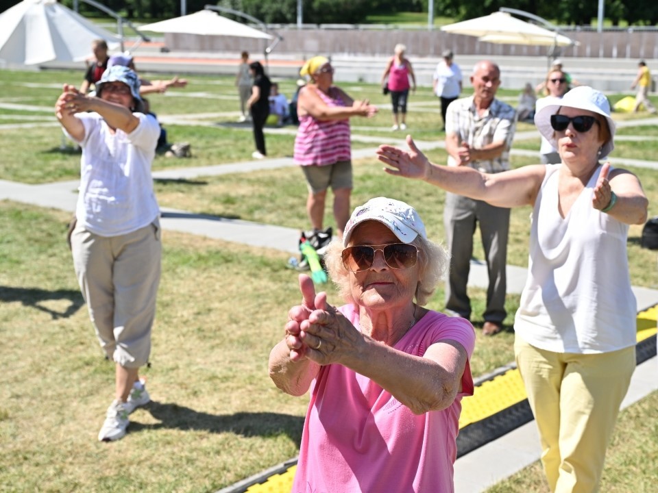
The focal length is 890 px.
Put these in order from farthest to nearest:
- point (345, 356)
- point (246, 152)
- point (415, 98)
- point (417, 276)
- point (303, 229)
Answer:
point (415, 98) → point (246, 152) → point (303, 229) → point (417, 276) → point (345, 356)

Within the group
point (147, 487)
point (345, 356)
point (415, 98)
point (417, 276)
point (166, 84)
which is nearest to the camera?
point (345, 356)

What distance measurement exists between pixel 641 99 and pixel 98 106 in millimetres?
23696

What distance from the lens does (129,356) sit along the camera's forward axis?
5121 mm

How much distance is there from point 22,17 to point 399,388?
32.3 ft

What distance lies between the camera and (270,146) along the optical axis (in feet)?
58.1

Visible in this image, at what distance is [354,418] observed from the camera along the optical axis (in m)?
2.53

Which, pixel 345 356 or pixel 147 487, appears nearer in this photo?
pixel 345 356

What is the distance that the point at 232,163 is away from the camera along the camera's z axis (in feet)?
51.3

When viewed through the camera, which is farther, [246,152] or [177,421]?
[246,152]

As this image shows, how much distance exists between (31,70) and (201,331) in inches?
1792

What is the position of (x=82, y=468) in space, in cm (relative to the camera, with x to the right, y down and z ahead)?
(-131, 118, 473)

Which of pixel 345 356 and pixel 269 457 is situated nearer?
pixel 345 356

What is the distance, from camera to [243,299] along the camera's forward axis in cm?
780

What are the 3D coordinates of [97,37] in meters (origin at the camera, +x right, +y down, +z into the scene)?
(-3.07, -2.77, 11.80)

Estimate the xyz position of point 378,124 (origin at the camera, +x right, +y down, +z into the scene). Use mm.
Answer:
(1254, -3071, 22484)

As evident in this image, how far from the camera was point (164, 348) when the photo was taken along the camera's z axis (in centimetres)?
664

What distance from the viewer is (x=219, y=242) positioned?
9.91 metres

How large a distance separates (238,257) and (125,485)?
4.75 metres

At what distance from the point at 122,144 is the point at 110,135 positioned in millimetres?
96

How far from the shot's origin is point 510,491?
14.8ft

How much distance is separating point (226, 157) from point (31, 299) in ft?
28.8

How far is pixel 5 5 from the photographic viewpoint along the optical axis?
76062 mm
